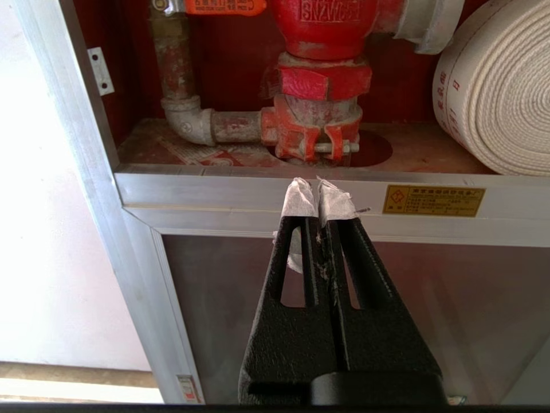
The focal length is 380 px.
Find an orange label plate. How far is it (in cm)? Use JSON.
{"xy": [433, 199], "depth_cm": 36.7}
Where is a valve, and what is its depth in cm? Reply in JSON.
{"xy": [321, 75], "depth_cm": 34.4}
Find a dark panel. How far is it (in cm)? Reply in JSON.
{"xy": [462, 321], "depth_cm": 48.1}
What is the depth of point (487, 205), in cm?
36.8
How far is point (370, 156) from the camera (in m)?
0.42
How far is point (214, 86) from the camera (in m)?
0.48
